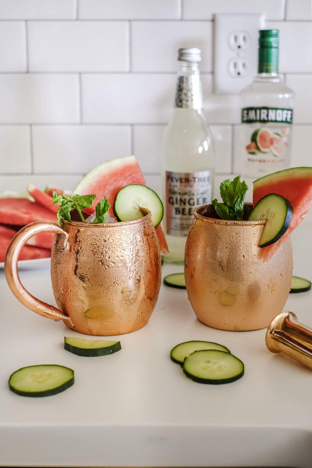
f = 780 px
### Give me the longest visible dimension of the copper mug near x=95, y=274. In centimeters, please.
13.5 centimetres

### distance from camera to the copper mug near x=95, y=274, in centimeters?
66.6 centimetres

### how long is the white outlet cover plate near x=231, y=54 actually, not in the image
In centimeters, please.
10.5 centimetres

### What is the distance between the camera and the watermelon wedge near x=115, y=183, in centimeters?
75.1 centimetres

